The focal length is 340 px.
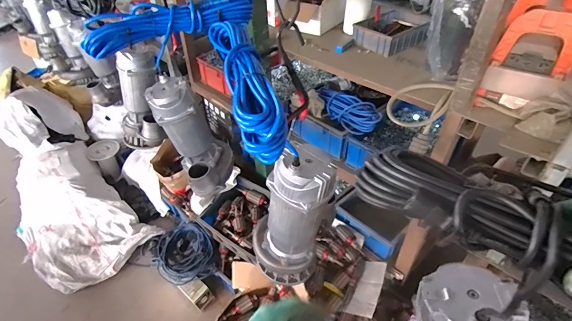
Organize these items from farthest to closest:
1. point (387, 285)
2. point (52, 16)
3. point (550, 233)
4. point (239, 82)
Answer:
point (52, 16)
point (387, 285)
point (239, 82)
point (550, 233)

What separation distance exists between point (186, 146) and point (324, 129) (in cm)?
59.9

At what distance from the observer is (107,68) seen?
1405mm

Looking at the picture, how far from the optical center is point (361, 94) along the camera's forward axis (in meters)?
1.566

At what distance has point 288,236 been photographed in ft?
2.537

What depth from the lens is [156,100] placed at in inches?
34.95

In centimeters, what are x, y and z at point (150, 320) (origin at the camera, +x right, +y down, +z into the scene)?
(-67.0, 78.9, 160.9)

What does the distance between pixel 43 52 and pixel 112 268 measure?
4.605 feet

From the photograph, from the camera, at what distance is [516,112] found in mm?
879

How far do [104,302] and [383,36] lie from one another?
177.5 cm

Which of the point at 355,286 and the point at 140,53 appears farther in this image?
the point at 355,286

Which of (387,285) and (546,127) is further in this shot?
(387,285)

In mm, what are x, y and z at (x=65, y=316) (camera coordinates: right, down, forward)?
(-1122, 799, 1630)

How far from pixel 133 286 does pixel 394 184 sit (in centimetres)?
169.9

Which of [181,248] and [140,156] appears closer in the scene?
[181,248]

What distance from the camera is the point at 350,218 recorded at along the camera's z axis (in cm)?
156.5

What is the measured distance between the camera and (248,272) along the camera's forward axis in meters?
1.361

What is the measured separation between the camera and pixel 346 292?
55.51 inches

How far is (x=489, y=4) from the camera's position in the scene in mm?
751

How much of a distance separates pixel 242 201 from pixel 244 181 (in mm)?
116

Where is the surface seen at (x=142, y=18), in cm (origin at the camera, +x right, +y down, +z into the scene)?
(-29.4, -29.2, 66.6)

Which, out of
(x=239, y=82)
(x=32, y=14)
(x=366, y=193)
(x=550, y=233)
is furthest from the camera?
(x=32, y=14)

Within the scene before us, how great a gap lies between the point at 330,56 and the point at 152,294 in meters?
1.405
